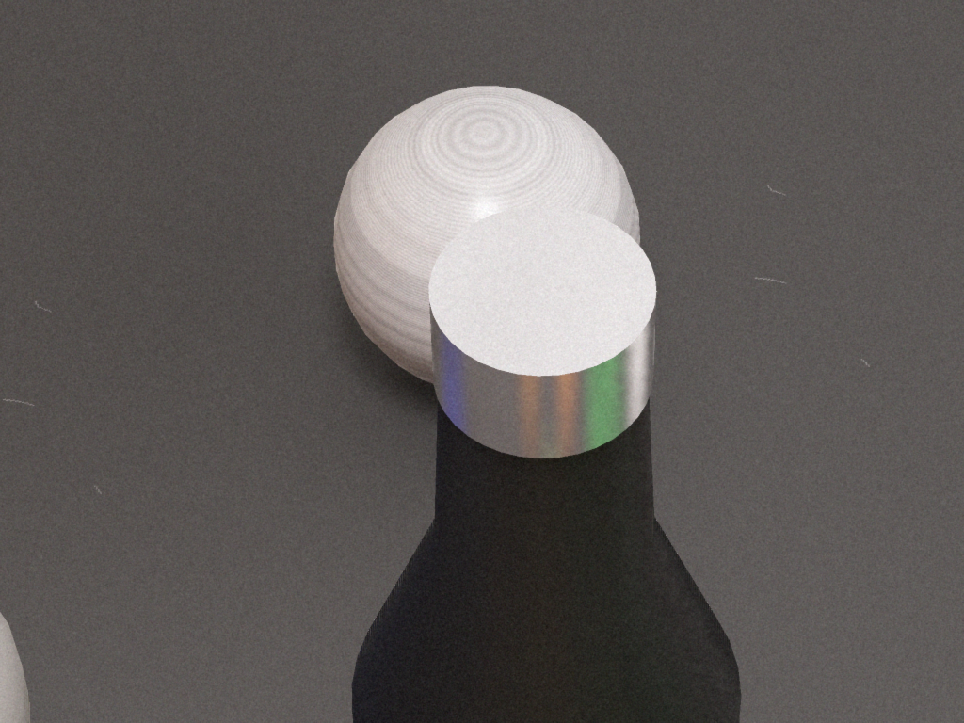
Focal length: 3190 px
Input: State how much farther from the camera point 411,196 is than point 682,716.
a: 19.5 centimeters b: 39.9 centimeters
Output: a
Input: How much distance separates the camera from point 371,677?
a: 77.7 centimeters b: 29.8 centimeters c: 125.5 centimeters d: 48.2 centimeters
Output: d
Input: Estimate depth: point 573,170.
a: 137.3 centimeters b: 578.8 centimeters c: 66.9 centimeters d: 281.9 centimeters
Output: c
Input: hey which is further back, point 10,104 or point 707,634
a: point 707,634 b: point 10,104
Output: b
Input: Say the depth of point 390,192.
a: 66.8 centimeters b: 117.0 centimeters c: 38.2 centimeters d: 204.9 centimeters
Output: a
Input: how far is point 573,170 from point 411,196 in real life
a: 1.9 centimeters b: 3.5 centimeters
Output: b
